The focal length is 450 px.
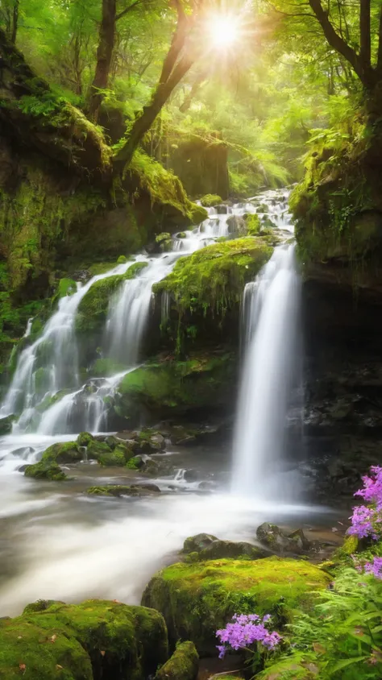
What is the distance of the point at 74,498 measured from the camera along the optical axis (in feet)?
25.3

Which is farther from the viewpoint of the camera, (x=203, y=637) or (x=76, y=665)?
(x=203, y=637)

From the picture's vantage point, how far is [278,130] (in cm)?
2891

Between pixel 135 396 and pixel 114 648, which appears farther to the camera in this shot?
pixel 135 396

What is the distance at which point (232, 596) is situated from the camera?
350 cm

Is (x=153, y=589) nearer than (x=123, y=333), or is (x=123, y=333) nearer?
(x=153, y=589)

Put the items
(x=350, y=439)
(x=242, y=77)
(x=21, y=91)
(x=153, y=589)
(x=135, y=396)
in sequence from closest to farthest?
(x=153, y=589)
(x=350, y=439)
(x=135, y=396)
(x=21, y=91)
(x=242, y=77)

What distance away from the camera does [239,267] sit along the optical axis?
1139 centimetres

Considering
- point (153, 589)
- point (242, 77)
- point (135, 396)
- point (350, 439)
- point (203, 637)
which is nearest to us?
point (203, 637)

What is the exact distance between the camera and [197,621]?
11.6 ft

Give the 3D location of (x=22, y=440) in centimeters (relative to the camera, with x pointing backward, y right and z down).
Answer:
(-1215, -454, 271)

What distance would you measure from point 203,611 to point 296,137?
32364 mm

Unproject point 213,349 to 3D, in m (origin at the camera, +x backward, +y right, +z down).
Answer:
(-12.41, 0.61, 0.26)

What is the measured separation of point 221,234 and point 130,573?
48.8ft

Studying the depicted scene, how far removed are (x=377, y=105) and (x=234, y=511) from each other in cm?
697

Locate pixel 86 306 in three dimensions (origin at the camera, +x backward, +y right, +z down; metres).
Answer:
(-14.86, -3.45, -1.11)

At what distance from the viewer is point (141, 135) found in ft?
53.1

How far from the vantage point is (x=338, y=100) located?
316 inches

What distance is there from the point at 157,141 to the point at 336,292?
14470 mm

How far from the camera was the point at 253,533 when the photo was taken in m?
6.32

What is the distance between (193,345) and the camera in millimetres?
12602

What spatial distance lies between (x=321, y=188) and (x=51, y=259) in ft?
41.1

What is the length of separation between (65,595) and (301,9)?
30.4 feet
